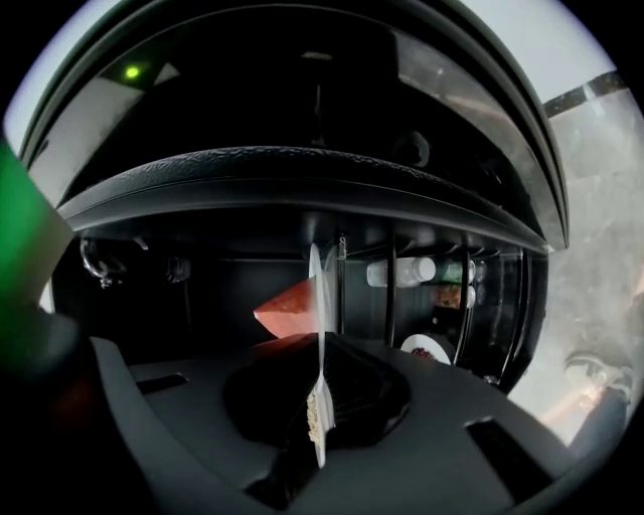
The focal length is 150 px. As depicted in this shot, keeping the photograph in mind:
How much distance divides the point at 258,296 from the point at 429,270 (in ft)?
1.197

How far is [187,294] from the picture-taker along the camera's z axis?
0.311 meters

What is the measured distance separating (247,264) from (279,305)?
255 mm

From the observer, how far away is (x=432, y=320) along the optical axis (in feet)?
1.358

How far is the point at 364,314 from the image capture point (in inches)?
14.91

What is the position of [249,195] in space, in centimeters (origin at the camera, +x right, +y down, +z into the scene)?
(-3.8, -3.2, 7.0)

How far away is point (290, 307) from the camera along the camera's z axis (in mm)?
133

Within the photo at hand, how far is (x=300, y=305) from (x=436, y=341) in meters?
0.252

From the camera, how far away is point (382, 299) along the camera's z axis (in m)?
0.388

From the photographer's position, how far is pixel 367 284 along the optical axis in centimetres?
38.6

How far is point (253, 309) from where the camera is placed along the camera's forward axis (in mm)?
344

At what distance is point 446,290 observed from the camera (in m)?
0.336

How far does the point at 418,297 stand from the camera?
402 mm

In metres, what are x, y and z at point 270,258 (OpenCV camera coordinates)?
(-0.127, 0.000, 0.354)

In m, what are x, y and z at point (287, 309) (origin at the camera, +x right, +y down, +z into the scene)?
(-0.033, 0.047, 0.132)
